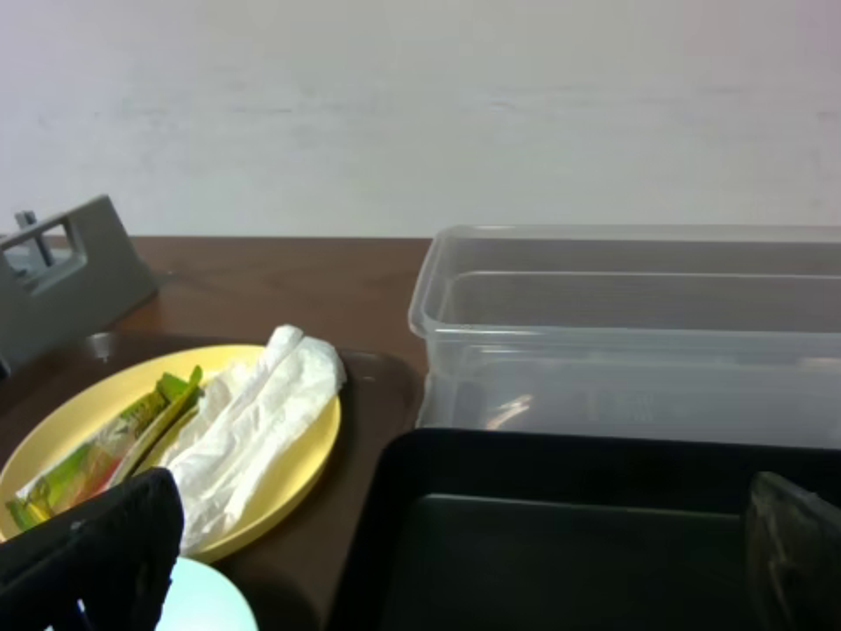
to reach the round yellow plate at (106, 397) do the jaws go right? Answer in JSON.
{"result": false}
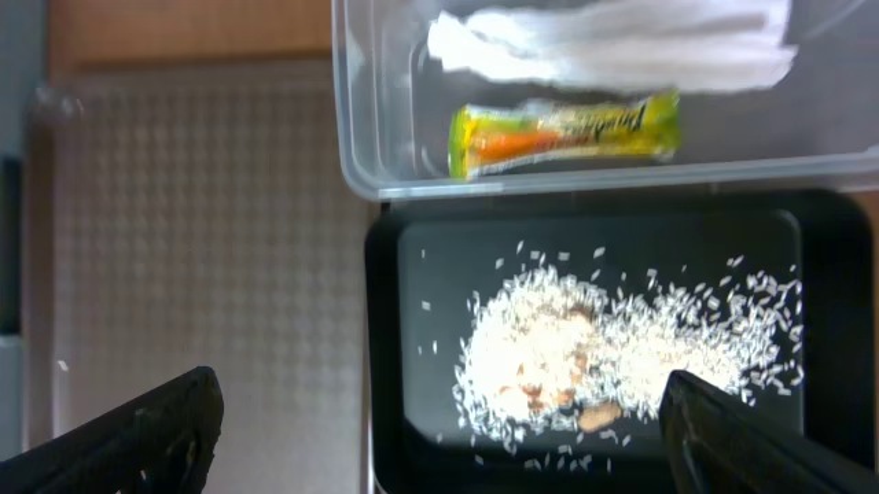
to reach the black tray at (801, 228) do the jaws go right? Answer in JSON.
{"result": true}
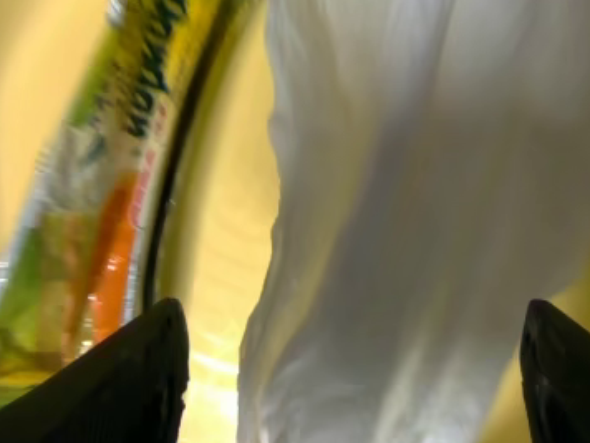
to reach the round yellow plate at (9, 29) do the jaws go right? Answer in JSON.
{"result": false}
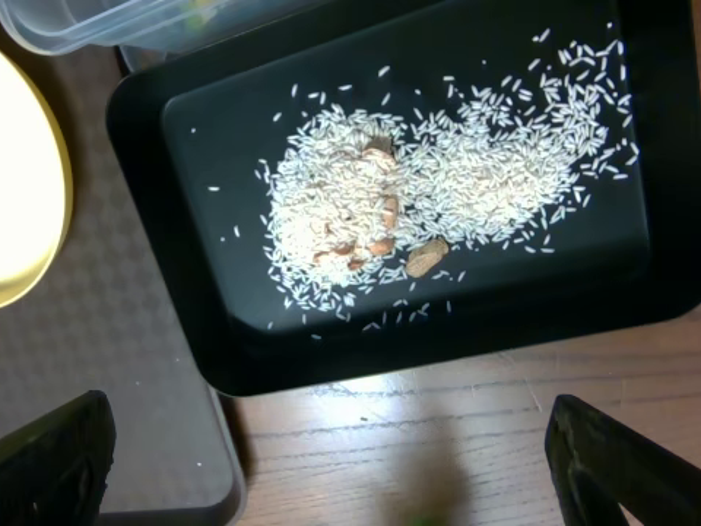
to reach the black tray at (628, 272) do the jaws go right? Answer in JSON.
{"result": true}
